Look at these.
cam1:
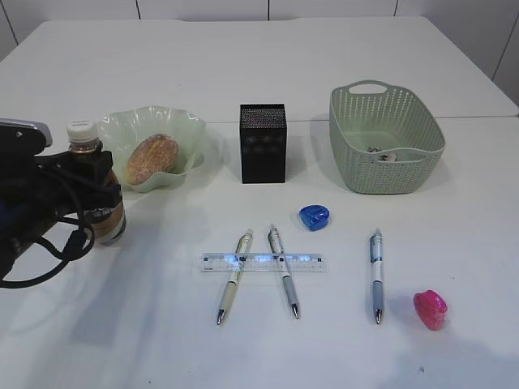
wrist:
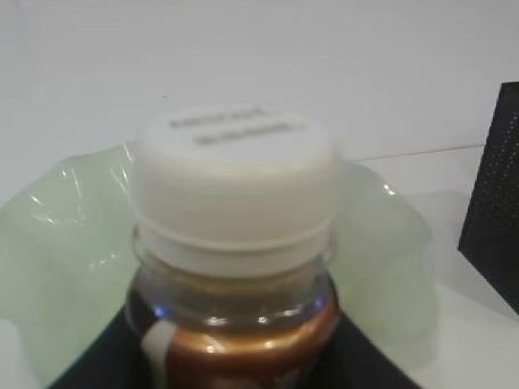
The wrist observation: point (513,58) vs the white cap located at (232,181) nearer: white cap located at (232,181)
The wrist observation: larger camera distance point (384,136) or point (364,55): point (364,55)
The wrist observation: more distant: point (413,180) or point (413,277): point (413,180)
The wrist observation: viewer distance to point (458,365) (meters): 0.282
